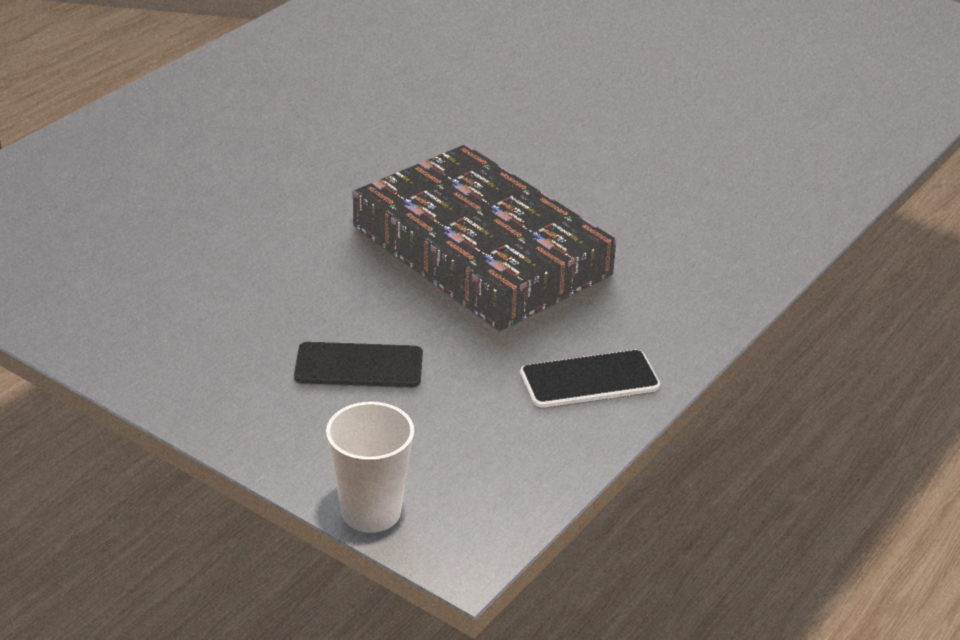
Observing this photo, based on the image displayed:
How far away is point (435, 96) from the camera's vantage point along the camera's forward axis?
2.377m

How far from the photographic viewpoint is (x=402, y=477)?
5.322ft

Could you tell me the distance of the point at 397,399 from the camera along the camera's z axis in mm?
1823

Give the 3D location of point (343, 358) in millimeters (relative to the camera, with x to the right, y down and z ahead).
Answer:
(-156, 44, 1865)

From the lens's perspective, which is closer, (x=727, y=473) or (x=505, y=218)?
(x=505, y=218)

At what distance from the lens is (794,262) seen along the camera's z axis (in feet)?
6.768

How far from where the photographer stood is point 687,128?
2.325 m

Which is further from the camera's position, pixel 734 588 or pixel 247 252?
pixel 734 588

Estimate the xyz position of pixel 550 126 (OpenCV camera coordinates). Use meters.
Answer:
(0.100, -0.276, 2.317)

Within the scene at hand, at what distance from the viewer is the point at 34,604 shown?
2.672m

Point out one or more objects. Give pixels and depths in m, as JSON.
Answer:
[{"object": "box", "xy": [484, 235], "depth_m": 1.993}]

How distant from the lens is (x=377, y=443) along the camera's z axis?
65.58 inches

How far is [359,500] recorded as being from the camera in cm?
162.0

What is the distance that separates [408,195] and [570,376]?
1.183ft

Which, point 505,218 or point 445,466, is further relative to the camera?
point 505,218

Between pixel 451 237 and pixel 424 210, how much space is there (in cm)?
6.8

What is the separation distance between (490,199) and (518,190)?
43 mm

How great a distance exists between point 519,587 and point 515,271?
448 mm
